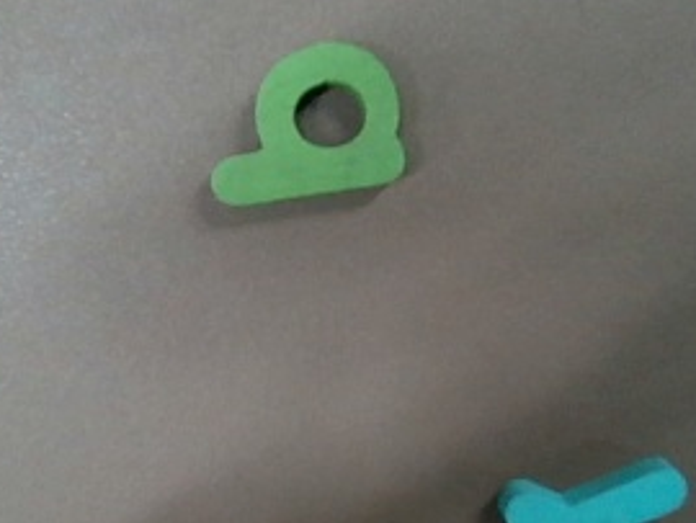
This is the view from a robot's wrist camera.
Prompt: Camera-to-spot at pixel (375, 392) range (centimeters)?
Response: 18.2 cm.

Prompt: Guess how far the spot at pixel (328, 140) is from the lens. [centimeters]
Response: 17.8 cm.

Prompt: How far is the spot at pixel (614, 351) from where the picture was taken (centimeters)?
Response: 18.4 cm.

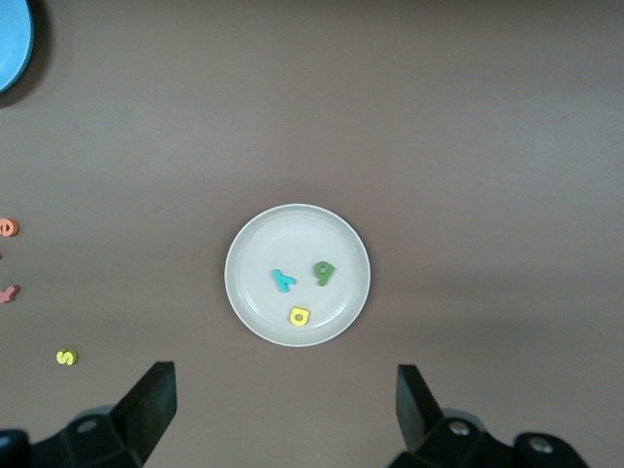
Prompt: Camera-to-spot at pixel (365, 396) range (centimeters)?
Response: 55.8 cm.

Prompt: Guess how far the spot at pixel (319, 70) is from the lens. [centimeters]
Response: 50.6 cm.

Prompt: How far is the spot at pixel (179, 59) from where the picture was taken (centimeters)?
Response: 50.7 cm.

